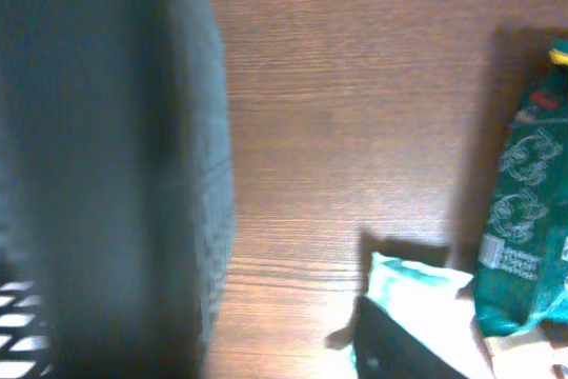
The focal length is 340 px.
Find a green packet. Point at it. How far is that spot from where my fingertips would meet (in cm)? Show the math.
Where the fingertips would meet: at (256, 313), depth ~ 9.5 cm
Green packet: at (536, 270), depth ~ 24.1 cm
Forward = object depth - fingertip depth = 24.1 - 9.5 = 14.6 cm
Right of the fingertips ~ 20.0 cm
Down from the fingertips ~ 2.3 cm
Distance = sqrt(forward**2 + right**2 + down**2) = sqrt(14.6**2 + 20.0**2 + 2.3**2) = 24.9 cm
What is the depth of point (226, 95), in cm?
30.3
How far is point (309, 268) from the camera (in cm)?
32.2
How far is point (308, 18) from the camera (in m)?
0.285
